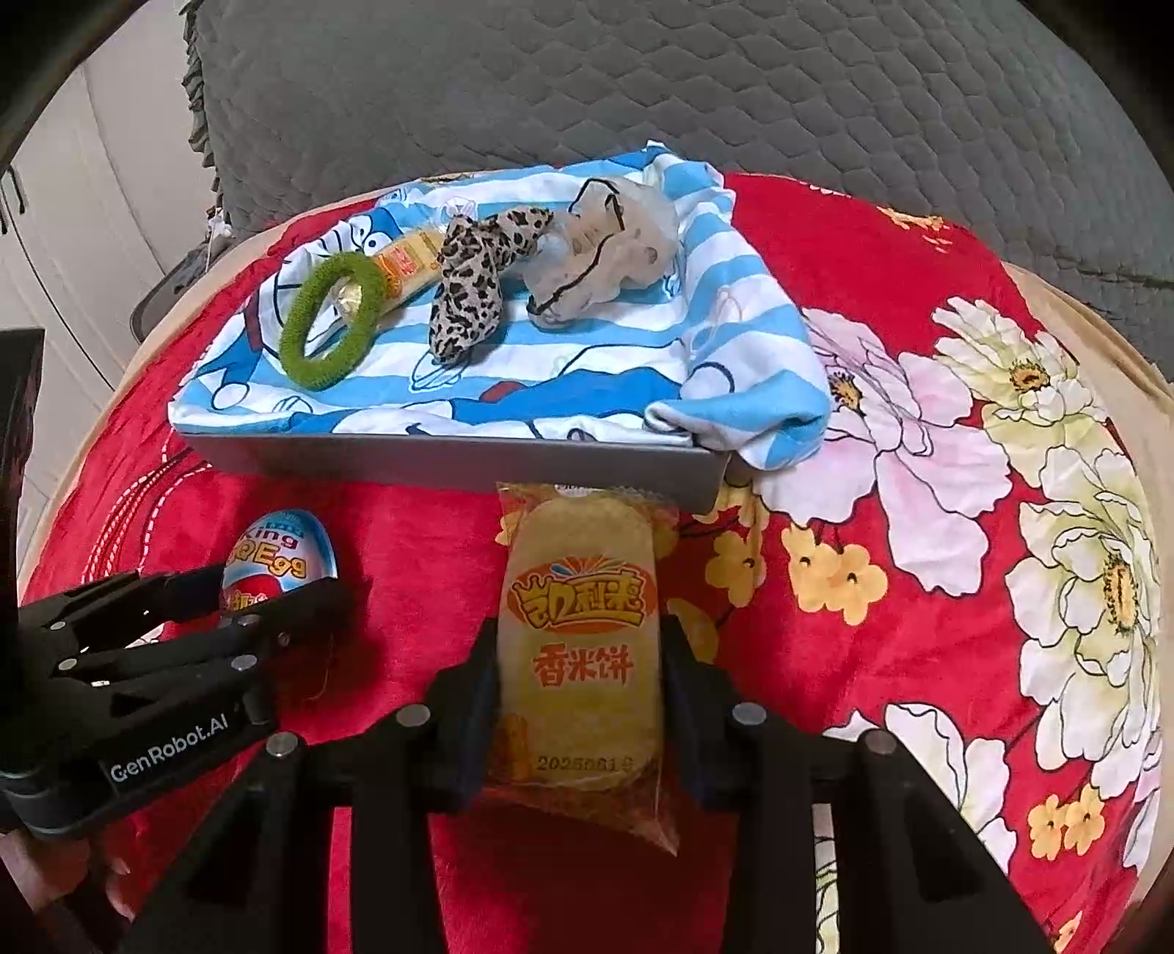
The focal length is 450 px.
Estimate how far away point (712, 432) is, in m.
0.122
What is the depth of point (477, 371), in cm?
21.5
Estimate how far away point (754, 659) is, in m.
0.126
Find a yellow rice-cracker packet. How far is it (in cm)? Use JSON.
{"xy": [580, 730], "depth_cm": 9.3}
